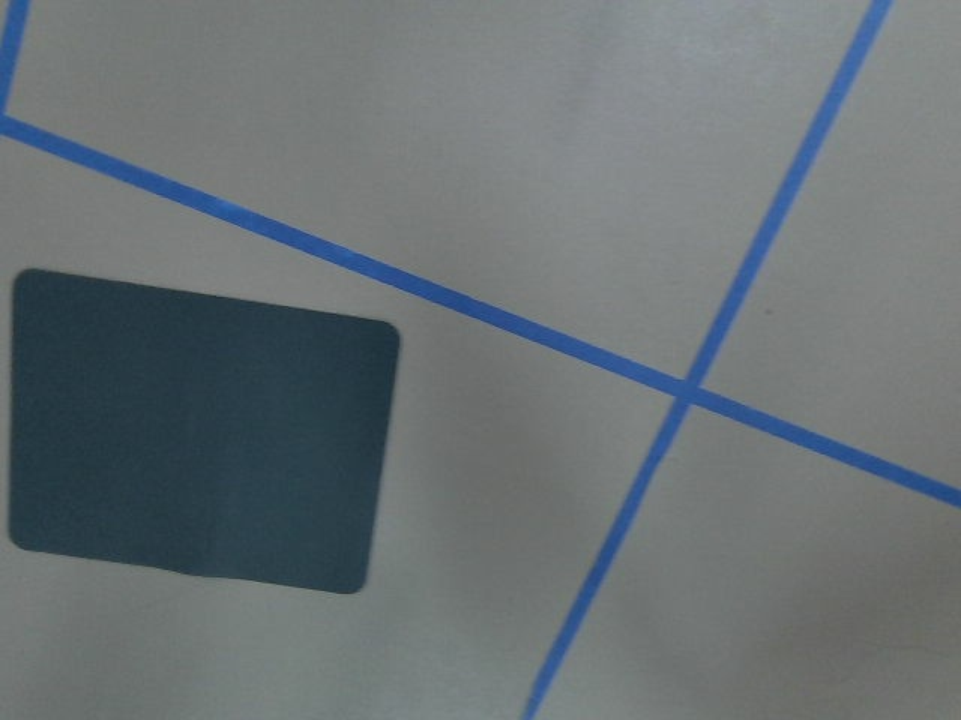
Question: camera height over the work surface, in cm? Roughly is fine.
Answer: about 37 centimetres

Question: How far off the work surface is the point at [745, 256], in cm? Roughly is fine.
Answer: about 0 centimetres

